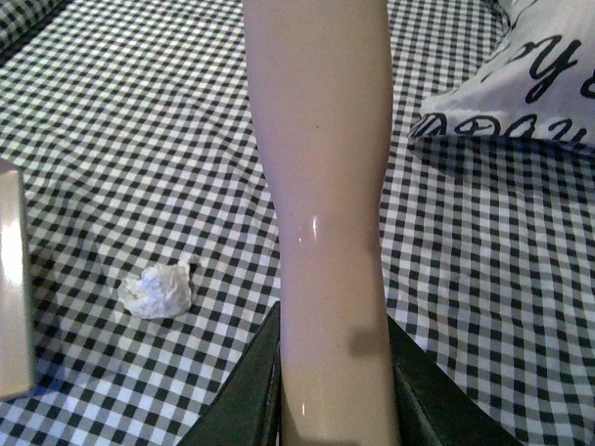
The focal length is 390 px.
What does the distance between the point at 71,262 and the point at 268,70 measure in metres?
0.399

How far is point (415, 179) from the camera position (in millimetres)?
486

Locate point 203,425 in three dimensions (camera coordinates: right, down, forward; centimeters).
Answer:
(-1.5, 3.3, 6.2)

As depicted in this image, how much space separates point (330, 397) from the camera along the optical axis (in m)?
0.073

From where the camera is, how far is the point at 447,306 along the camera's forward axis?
1.293 ft

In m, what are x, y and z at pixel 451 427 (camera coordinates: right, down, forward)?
(0.025, 0.033, 0.062)

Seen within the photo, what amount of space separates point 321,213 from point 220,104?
1.672 feet

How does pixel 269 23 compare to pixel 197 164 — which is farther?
pixel 197 164

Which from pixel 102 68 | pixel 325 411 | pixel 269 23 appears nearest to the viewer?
pixel 325 411

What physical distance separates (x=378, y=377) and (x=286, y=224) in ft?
0.124

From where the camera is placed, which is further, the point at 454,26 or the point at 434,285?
the point at 454,26

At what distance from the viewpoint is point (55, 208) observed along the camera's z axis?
0.446m

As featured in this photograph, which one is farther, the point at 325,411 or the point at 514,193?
the point at 514,193

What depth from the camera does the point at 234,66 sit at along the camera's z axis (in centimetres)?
60.3

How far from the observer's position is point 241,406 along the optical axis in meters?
0.065

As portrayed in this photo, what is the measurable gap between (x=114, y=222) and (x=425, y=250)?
35.0 centimetres

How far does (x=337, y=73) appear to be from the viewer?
0.092 meters

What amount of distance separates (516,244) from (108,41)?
66.5cm

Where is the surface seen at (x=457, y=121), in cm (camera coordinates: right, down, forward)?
(18.8, -11.9, 45.9)

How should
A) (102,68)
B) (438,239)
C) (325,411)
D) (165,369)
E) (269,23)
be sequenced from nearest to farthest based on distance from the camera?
(325,411)
(269,23)
(165,369)
(438,239)
(102,68)

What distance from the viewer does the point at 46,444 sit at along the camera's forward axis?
1.045ft

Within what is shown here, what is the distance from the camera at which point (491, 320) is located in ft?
1.268

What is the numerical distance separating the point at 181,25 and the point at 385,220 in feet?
1.609
